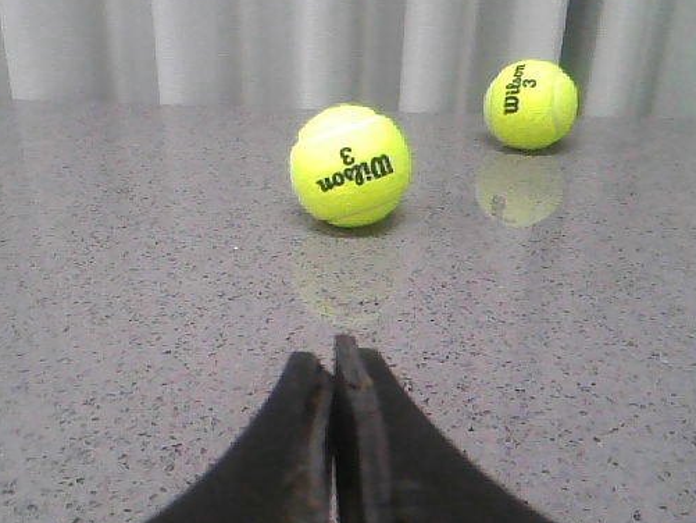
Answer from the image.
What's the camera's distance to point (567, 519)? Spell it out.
twenty centimetres
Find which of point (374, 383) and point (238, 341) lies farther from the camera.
point (238, 341)
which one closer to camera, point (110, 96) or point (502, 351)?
point (502, 351)
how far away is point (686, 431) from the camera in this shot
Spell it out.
twenty-four centimetres
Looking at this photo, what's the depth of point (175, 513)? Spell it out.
seven centimetres
